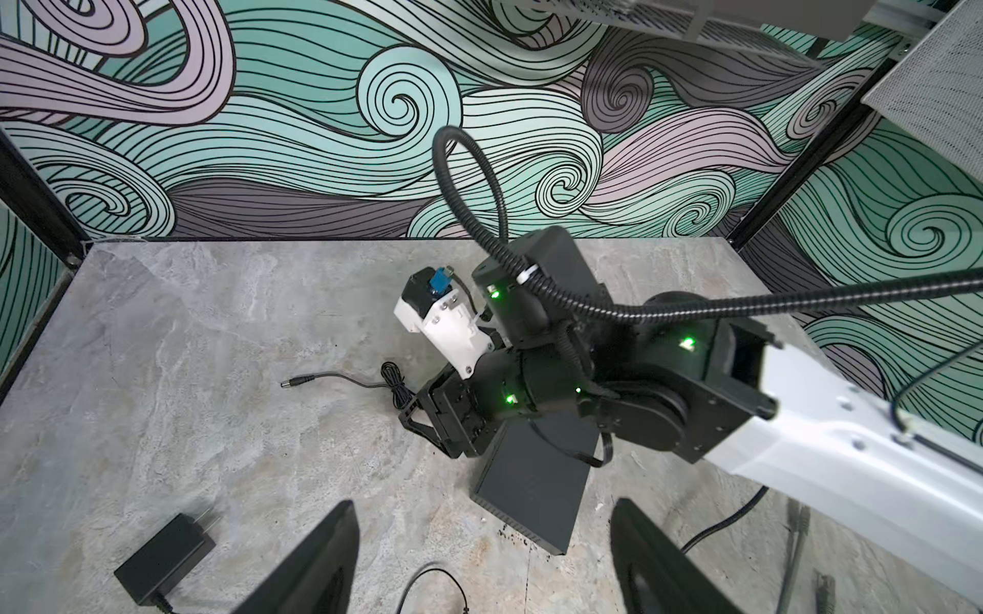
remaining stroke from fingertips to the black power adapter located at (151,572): 9.8 centimeters
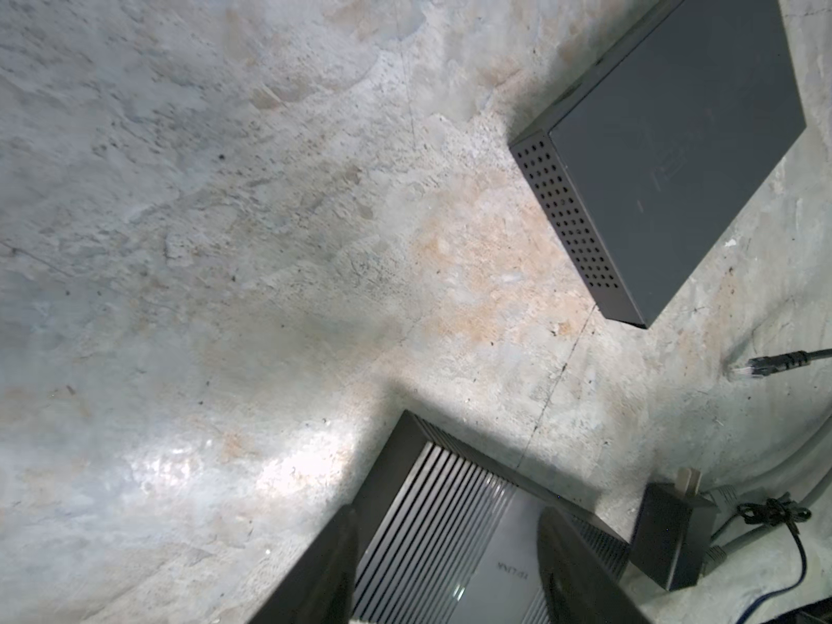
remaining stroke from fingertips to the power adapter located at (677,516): 7.4 centimeters
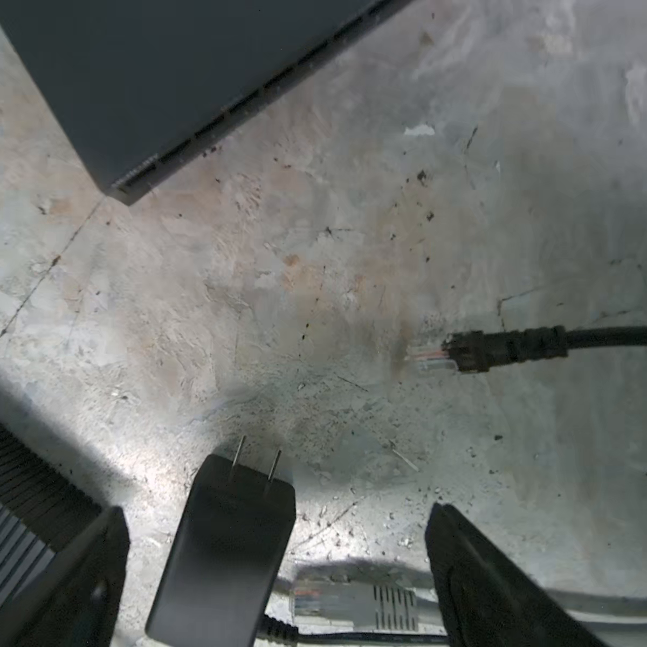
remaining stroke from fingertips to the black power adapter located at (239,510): 1.7 centimeters
